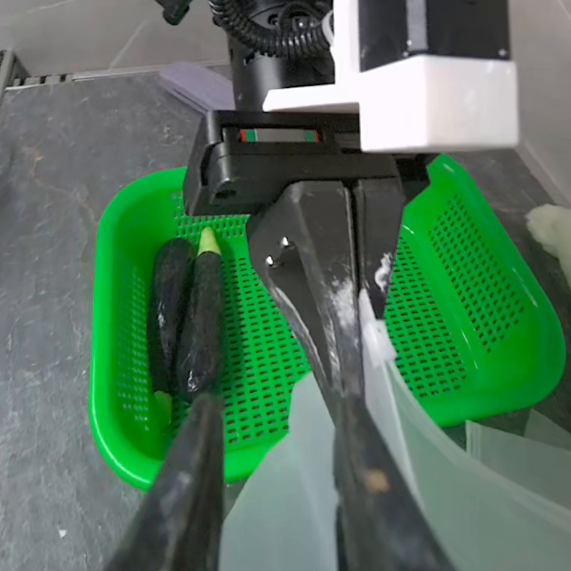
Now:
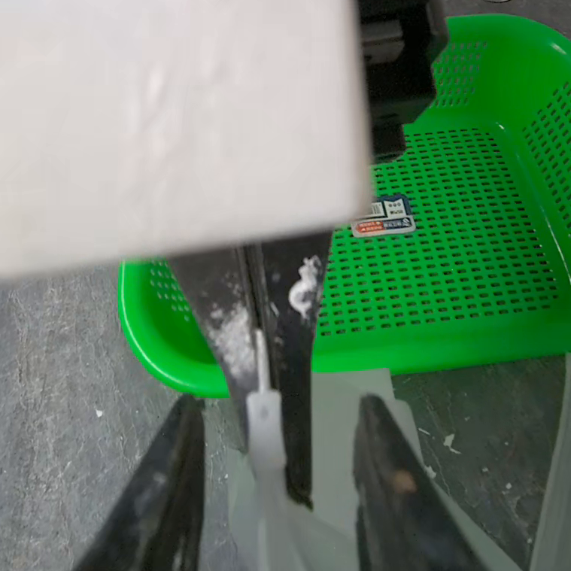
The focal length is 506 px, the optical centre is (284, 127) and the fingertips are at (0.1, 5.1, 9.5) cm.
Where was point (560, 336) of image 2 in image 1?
[466, 409]
